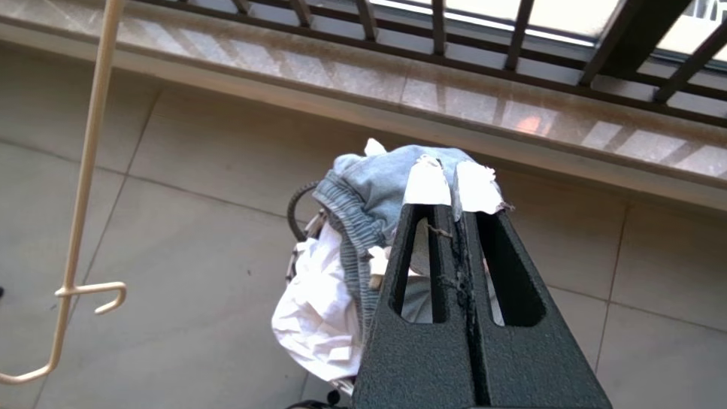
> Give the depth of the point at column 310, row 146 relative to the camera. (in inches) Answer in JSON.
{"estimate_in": 46.4}
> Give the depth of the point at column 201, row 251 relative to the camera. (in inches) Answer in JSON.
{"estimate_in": 47.1}
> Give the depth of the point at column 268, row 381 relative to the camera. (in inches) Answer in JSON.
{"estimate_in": 42.8}
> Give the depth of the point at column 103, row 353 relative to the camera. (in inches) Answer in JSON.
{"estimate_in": 47.2}
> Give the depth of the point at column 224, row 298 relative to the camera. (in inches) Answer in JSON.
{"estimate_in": 45.7}
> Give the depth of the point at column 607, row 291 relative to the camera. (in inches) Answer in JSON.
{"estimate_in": 40.3}
